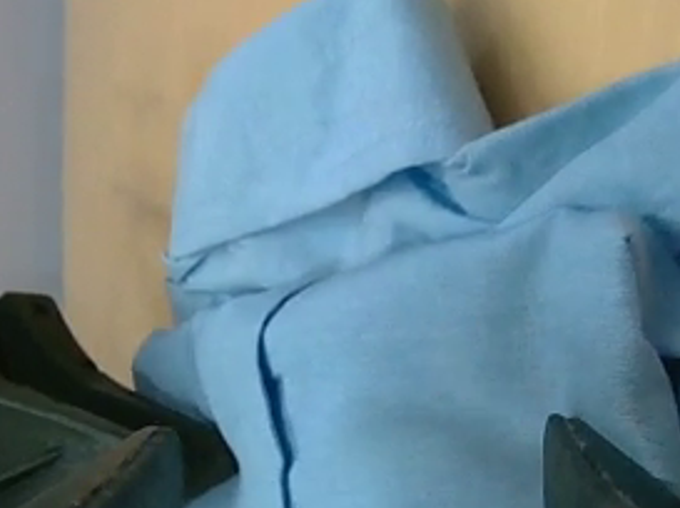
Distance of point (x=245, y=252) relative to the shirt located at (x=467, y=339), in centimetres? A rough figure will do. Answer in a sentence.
From the shirt located at (x=467, y=339) to point (x=245, y=252) it is 8 cm.
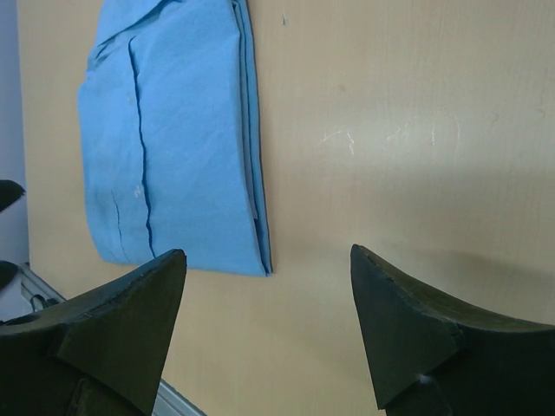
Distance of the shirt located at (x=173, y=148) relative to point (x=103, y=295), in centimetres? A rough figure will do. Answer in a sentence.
From point (x=103, y=295) to the shirt located at (x=173, y=148) it is 21 cm.
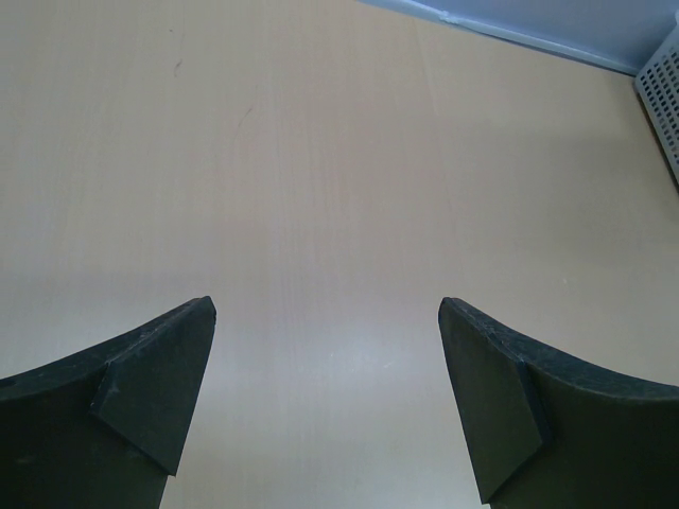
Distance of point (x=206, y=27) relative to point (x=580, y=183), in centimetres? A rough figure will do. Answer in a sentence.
From point (x=580, y=183) to point (x=206, y=27) it is 48 cm.
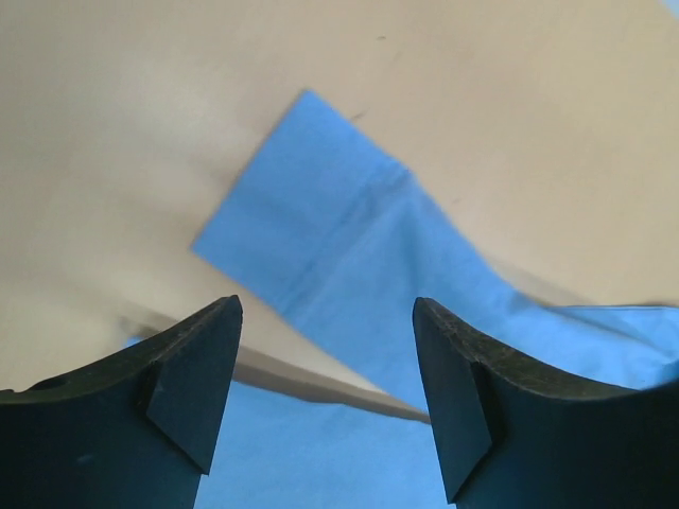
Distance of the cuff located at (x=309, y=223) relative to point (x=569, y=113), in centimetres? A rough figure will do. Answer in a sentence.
From point (x=569, y=113) to the cuff located at (x=309, y=223) it is 17 cm.
